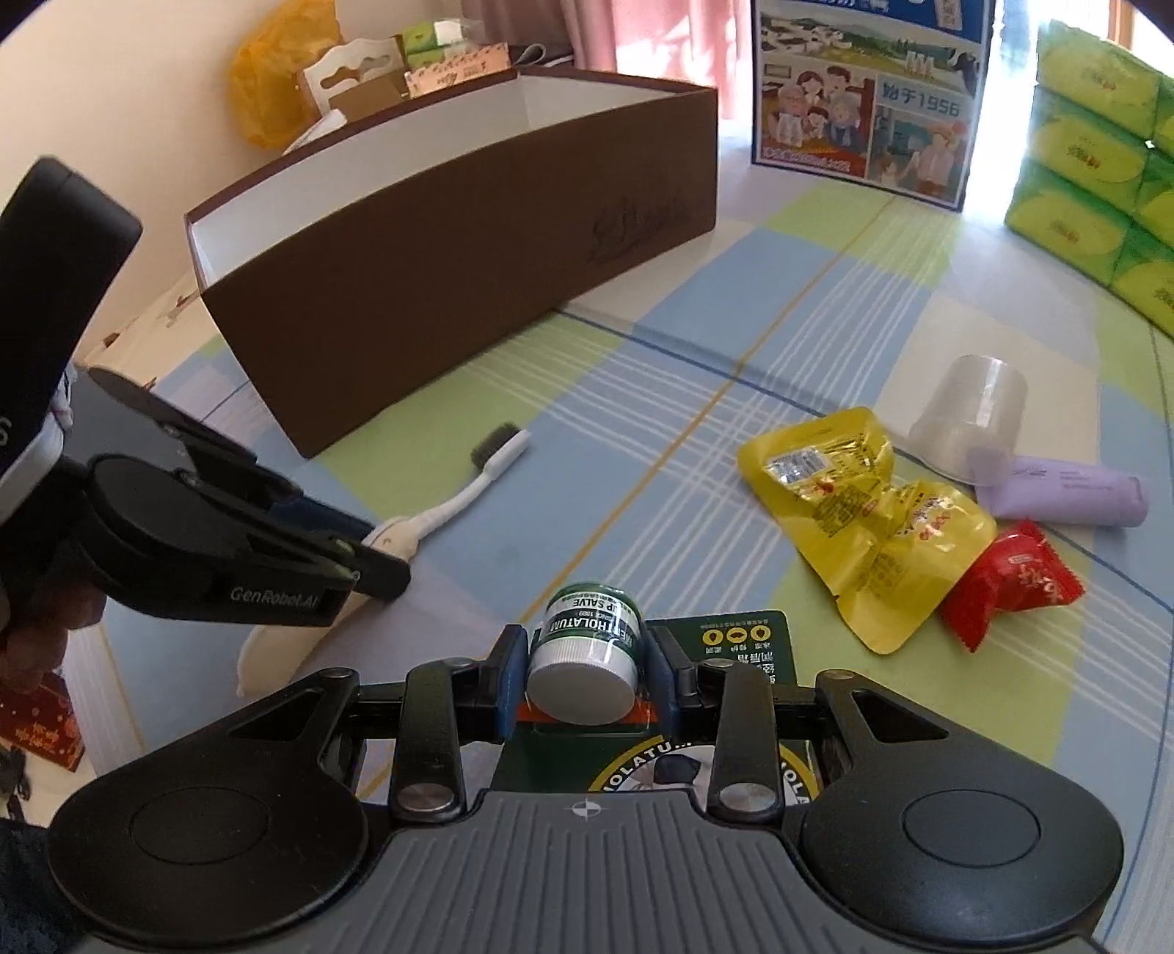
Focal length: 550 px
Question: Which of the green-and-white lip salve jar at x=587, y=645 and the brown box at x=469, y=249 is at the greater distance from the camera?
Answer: the brown box

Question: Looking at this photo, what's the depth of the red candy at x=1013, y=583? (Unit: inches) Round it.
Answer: around 7 in

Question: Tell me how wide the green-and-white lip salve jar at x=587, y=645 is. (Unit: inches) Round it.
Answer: around 1 in

